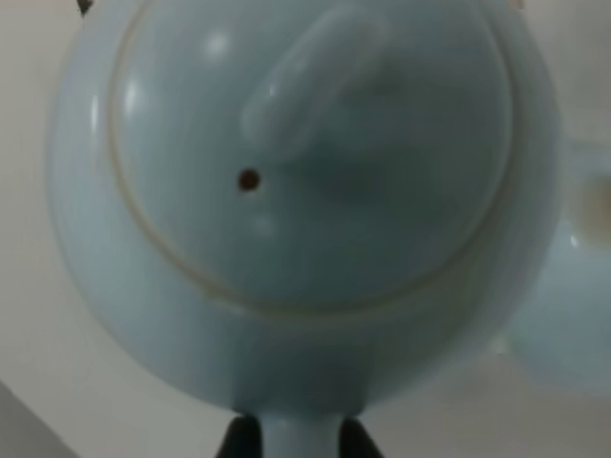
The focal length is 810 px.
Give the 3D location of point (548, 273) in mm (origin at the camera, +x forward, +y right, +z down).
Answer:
(223, 65, 12)

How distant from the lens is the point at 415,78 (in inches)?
7.51

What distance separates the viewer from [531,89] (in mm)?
205

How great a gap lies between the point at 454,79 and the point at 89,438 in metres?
0.266

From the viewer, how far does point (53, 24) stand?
277 mm

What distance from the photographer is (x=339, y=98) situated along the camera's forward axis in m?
0.188

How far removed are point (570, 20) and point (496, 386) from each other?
0.112 metres

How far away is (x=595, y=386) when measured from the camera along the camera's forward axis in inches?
9.38

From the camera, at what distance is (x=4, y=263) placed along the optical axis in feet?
1.158

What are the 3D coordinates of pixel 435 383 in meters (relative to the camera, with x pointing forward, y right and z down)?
(0.266, 0.042, 0.050)

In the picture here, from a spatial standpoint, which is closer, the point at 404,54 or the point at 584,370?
the point at 404,54

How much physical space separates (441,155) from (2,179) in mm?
205

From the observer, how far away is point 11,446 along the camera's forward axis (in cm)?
39.4

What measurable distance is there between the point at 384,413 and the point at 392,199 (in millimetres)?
117

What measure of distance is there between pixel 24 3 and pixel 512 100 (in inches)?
6.75

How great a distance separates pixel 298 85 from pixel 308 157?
1.7 centimetres

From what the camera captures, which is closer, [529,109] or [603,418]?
[529,109]

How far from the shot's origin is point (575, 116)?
209mm

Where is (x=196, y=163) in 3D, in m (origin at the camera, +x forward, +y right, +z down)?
(0.191, -0.026, -0.015)

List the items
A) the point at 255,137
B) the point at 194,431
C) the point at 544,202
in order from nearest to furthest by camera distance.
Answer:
the point at 255,137, the point at 544,202, the point at 194,431

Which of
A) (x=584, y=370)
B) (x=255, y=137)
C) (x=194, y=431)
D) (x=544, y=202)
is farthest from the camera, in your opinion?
(x=194, y=431)

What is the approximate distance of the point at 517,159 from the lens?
0.205 meters

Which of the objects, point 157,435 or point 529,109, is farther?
point 157,435
